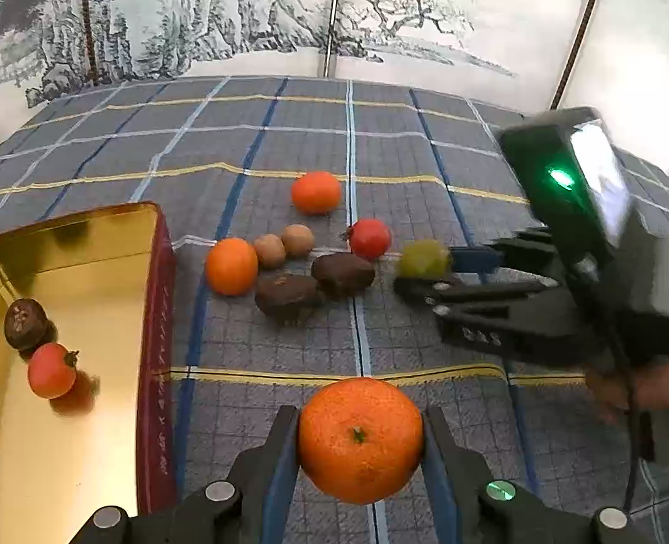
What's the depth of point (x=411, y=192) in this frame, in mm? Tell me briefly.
Point (x=411, y=192) has a depth from the camera of 363 mm.
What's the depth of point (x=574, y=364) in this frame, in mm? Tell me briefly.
Point (x=574, y=364) has a depth from the camera of 143 mm.
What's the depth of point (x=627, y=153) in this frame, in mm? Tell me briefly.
Point (x=627, y=153) has a depth from the camera of 616 mm.
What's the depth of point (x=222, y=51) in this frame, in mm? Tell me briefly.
Point (x=222, y=51) has a depth from the camera of 659 mm.
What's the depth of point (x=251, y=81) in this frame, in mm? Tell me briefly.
Point (x=251, y=81) has a depth from the camera of 580 mm.
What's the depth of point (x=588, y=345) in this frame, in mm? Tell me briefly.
Point (x=588, y=345) has a depth from the camera of 136 mm.
